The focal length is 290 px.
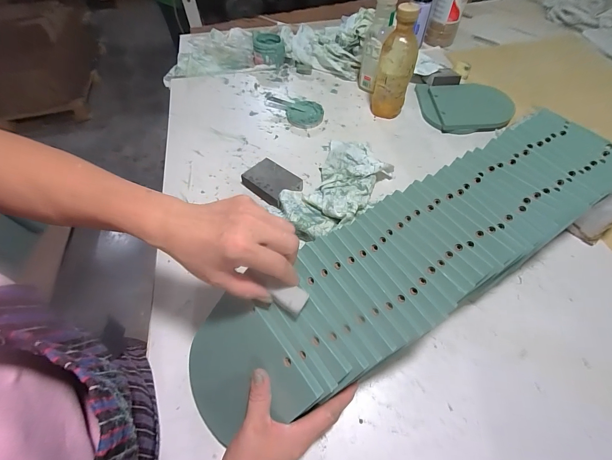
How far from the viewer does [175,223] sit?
26.6 cm

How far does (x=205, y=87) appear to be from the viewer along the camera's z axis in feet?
2.55

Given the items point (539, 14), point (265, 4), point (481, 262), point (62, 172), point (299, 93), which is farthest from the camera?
point (265, 4)

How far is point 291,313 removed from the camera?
310mm

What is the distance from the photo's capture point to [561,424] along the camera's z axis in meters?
0.36

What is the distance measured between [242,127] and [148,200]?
0.46m

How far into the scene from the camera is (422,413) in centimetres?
37.2

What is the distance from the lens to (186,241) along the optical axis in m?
0.26

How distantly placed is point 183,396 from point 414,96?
2.606 feet

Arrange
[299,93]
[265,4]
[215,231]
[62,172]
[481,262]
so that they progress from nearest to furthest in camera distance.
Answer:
1. [215,231]
2. [62,172]
3. [481,262]
4. [299,93]
5. [265,4]

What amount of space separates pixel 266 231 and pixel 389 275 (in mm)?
154

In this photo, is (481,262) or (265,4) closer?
(481,262)

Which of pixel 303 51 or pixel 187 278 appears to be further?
pixel 303 51

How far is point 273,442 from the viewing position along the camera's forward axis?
27.1 cm

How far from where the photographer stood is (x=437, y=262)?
0.34 m

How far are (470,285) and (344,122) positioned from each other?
49.7cm

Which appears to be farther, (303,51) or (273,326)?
(303,51)

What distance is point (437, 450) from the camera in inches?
13.83

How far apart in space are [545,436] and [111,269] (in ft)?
6.40

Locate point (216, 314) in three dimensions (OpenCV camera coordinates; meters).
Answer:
(-0.105, 0.099, 0.343)

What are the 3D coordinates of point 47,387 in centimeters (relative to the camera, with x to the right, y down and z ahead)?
(-18.0, 11.0, 20.6)

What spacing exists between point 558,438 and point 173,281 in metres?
0.56

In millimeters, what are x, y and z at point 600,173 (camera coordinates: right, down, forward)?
(407, -78, 403)
